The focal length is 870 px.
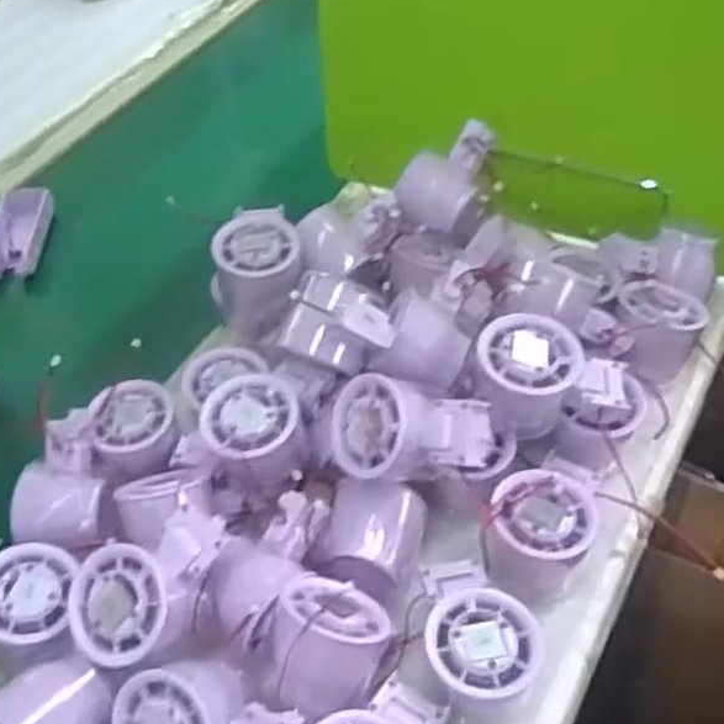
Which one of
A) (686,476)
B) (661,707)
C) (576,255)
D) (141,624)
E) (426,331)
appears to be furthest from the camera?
(661,707)

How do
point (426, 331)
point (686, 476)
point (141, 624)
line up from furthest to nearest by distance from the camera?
point (686, 476) → point (426, 331) → point (141, 624)

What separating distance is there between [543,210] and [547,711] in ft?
1.255

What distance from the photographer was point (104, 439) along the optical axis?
0.546m

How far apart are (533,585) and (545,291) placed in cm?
18.8

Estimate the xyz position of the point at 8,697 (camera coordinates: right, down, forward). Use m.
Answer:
(-0.179, 0.169, 0.433)

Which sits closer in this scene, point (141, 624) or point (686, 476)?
point (141, 624)

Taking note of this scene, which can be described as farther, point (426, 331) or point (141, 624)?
point (426, 331)

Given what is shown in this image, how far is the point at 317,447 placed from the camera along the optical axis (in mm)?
548

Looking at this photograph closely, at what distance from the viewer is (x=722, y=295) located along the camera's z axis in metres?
0.691

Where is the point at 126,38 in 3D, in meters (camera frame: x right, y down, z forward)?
(-0.297, -0.407, 1.064)

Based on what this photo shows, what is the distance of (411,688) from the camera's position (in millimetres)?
475

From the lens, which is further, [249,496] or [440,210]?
[440,210]

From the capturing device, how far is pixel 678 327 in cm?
59.8

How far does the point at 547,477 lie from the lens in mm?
518

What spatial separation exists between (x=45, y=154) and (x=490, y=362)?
0.620 m

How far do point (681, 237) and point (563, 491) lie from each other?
234 mm

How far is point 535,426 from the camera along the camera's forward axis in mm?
540

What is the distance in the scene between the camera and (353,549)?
0.502 meters

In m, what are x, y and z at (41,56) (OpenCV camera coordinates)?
(-0.398, -0.380, 1.041)

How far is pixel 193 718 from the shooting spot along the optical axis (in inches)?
16.44

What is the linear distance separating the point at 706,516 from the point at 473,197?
345 mm

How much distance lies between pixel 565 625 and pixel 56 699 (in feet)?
0.929
